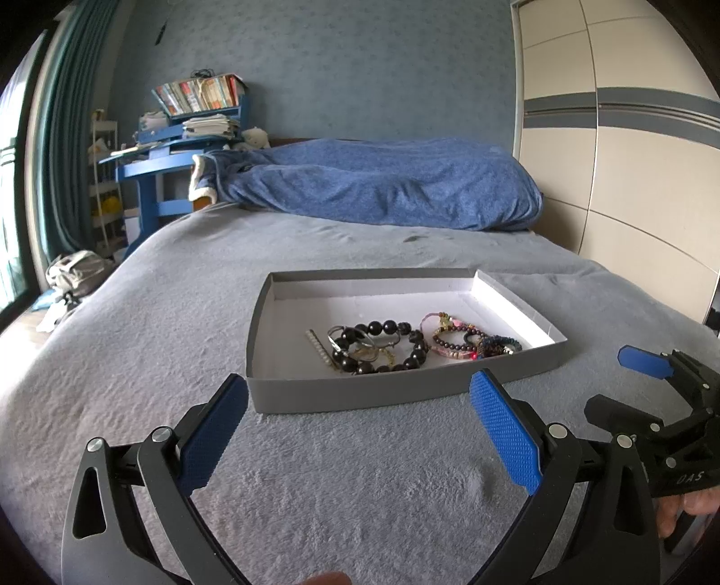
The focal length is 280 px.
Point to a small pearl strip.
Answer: (321, 348)
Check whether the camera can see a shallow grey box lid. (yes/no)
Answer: yes
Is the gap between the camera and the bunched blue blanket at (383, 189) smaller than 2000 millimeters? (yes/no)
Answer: yes
